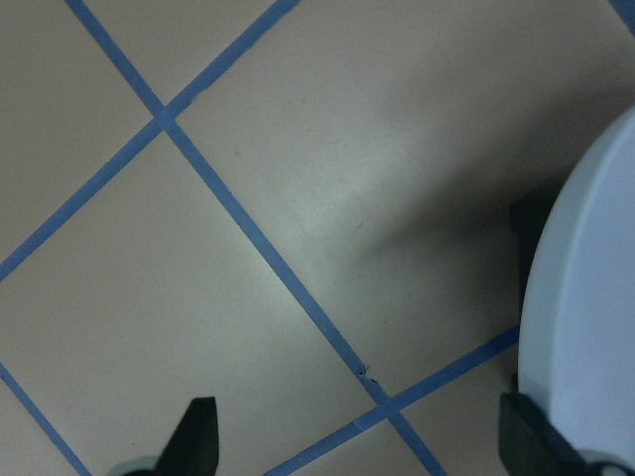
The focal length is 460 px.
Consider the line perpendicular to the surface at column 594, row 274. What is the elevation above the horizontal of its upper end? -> 50 degrees
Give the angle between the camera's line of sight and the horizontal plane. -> 74 degrees
